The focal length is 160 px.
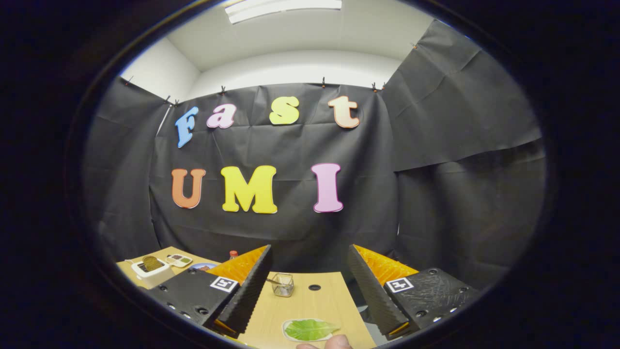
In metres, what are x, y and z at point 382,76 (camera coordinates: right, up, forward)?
(0.608, 1.039, 1.003)

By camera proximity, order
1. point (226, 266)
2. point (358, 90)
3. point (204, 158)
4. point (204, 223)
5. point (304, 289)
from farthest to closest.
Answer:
point (358, 90) > point (204, 158) > point (204, 223) > point (304, 289) > point (226, 266)

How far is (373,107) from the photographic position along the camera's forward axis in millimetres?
908

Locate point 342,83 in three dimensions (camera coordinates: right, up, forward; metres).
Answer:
(0.215, 0.825, 0.974)

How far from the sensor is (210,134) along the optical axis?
888 mm

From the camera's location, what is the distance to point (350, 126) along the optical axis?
918 millimetres

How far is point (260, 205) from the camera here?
0.855 meters

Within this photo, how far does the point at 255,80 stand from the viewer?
0.972 m

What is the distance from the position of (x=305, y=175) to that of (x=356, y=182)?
11.57 inches

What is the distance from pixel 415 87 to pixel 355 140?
53.6 cm

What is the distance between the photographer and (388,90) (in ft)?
2.732

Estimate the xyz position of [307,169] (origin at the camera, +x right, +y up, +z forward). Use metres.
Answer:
(-0.038, 0.049, 0.889)

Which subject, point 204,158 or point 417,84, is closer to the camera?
point 417,84

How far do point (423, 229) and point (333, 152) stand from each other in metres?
0.690

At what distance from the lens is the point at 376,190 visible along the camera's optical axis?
85.0 cm

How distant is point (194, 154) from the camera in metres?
0.862

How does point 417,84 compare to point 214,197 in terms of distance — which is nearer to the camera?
point 417,84

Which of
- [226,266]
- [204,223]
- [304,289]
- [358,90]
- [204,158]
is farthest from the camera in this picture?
[358,90]

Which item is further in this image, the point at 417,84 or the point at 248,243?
the point at 248,243

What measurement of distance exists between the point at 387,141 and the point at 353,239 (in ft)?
2.332

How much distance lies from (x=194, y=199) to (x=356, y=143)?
113.3 centimetres

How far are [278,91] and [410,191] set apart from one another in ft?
3.707

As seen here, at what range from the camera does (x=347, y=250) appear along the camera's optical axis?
835mm
